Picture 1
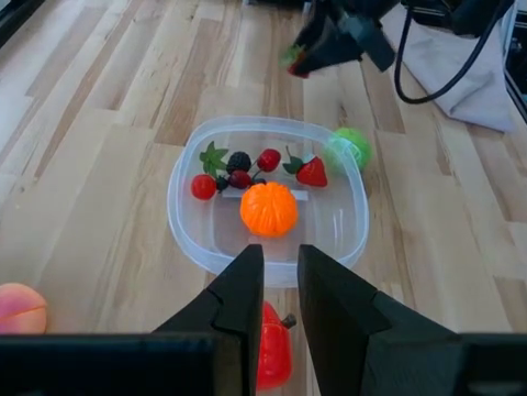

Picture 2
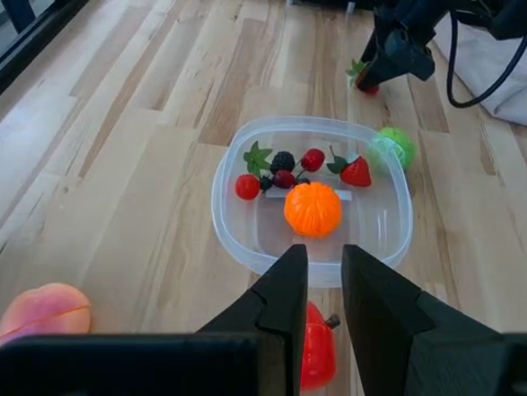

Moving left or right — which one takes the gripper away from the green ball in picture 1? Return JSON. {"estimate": "left"}
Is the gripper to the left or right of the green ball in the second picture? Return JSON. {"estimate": "left"}
